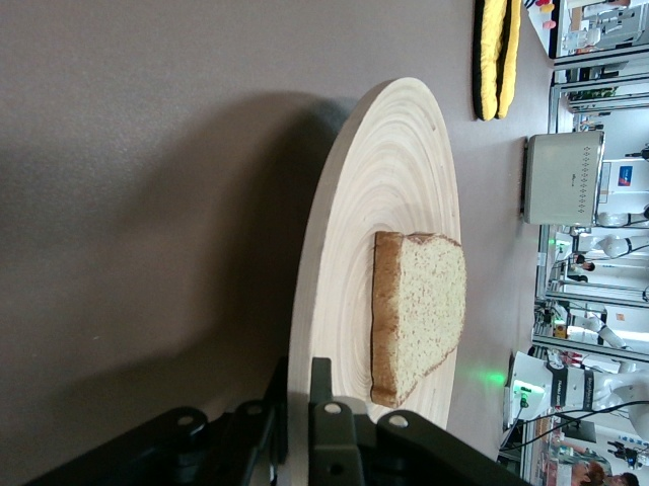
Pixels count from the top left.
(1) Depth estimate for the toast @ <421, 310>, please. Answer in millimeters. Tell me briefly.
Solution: The distance between the lens and the toast @ <421, 310> is 283 mm.
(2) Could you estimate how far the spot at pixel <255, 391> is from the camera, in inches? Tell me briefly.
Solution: The camera sees the spot at pixel <255, 391> at a depth of 8.3 in.
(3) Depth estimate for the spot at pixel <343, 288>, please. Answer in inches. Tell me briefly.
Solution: The spot at pixel <343, 288> sits 8.7 in from the camera.
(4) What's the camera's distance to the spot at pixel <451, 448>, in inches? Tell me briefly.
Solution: The spot at pixel <451, 448> is at a depth of 3.9 in.
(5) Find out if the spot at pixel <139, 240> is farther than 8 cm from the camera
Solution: yes
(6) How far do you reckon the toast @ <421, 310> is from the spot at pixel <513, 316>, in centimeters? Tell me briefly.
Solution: The toast @ <421, 310> and the spot at pixel <513, 316> are 97.0 cm apart.
